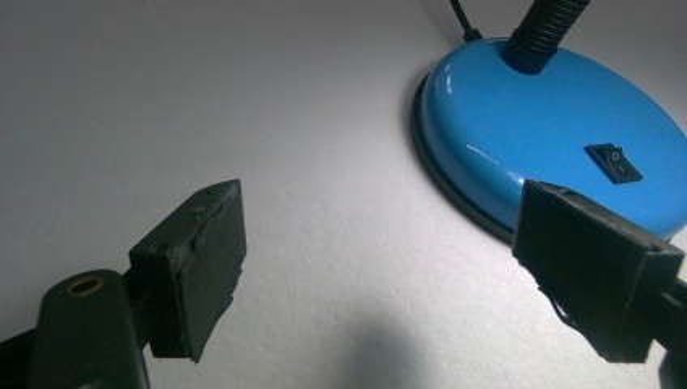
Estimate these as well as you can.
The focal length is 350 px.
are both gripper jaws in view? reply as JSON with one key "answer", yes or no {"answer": "yes"}
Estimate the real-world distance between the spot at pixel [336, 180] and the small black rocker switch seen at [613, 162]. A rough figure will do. Measured point to point, the spot at pixel [336, 180] and the small black rocker switch seen at [613, 162] are 5 inches apart.
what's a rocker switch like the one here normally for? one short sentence It is used to turn a device on or off.
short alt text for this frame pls Blue round base with black flexible neck
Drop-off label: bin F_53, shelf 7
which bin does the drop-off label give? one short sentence The label gives bin F_53.
